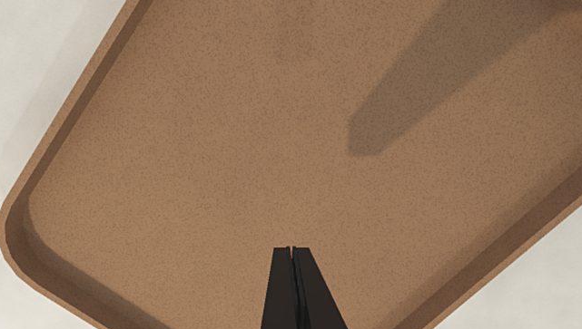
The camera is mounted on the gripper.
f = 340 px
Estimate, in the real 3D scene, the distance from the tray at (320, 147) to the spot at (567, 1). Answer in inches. 4.9
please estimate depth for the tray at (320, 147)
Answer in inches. 7.2
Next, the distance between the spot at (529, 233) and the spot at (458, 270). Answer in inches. 1.6
